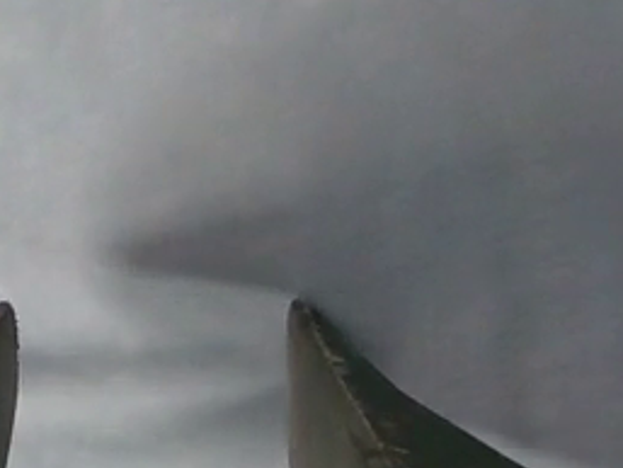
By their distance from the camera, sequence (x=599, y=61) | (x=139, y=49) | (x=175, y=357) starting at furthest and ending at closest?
(x=175, y=357), (x=139, y=49), (x=599, y=61)

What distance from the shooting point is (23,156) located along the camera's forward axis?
0.156 meters

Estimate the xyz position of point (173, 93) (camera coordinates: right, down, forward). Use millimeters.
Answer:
(-21, -21, 141)

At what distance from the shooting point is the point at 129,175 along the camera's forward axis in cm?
15.0

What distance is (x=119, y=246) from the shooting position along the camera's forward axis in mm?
157

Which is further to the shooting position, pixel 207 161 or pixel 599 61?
pixel 207 161

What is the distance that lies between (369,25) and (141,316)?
0.214ft

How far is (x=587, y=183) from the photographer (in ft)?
0.416

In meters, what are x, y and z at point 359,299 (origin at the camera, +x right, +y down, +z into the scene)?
(0.007, 0.010, 0.145)

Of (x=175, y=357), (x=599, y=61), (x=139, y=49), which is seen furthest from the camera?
(x=175, y=357)

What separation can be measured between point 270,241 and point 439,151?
3.0cm

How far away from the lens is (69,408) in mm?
177

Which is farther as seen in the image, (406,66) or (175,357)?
(175,357)

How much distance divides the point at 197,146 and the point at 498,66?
4.6 cm

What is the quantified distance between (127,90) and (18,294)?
0.161ft

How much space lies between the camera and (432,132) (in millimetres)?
131

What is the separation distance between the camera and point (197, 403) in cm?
16.6

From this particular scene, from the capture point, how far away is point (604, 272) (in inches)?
5.16

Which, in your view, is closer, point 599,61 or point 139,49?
point 599,61

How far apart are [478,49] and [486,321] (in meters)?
0.039

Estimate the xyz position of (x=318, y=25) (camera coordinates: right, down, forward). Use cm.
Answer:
(0.1, -2.8, 12.9)

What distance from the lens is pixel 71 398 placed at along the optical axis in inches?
6.94
